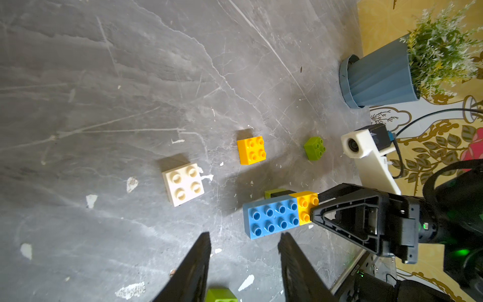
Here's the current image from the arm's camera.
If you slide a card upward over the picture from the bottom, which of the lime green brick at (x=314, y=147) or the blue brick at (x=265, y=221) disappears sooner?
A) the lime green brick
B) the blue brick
B) the blue brick
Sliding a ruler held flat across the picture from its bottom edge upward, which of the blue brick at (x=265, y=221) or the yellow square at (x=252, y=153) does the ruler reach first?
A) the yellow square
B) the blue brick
B) the blue brick
